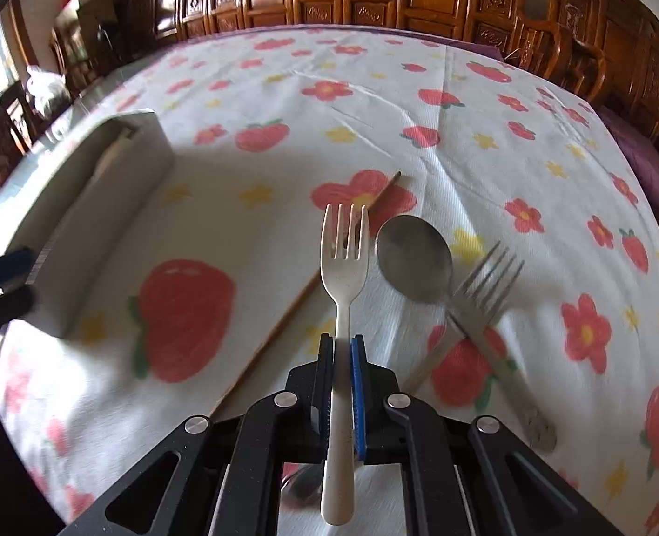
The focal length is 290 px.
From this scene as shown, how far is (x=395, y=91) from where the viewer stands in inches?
10.76

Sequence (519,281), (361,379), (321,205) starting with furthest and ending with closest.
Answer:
1. (321,205)
2. (519,281)
3. (361,379)

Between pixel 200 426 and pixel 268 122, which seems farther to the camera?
pixel 268 122

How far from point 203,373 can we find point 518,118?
15.44 inches

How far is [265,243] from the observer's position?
17.6 centimetres

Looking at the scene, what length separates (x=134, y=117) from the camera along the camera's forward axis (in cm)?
20.8

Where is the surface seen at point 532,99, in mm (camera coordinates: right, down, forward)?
(296, -253, 289)

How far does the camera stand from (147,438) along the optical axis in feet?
0.385

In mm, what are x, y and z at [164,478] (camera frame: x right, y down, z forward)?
(-43, 53, 49)

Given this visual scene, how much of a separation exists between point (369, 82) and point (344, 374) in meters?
0.321

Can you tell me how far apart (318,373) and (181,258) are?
134mm

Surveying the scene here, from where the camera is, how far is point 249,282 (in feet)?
0.536

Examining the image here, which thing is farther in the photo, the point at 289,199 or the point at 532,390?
the point at 289,199

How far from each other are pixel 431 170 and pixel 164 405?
0.240 meters

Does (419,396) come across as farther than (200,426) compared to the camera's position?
Yes

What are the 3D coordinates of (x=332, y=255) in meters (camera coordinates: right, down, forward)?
(0.002, -0.007, 0.151)

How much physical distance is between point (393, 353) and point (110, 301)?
19.4cm

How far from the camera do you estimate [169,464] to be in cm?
5.3

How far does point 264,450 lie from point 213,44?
770mm

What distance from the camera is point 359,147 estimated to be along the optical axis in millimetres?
219

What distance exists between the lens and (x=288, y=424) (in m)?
0.073

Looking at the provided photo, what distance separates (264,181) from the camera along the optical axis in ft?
0.671

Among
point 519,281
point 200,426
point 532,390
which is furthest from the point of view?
point 519,281
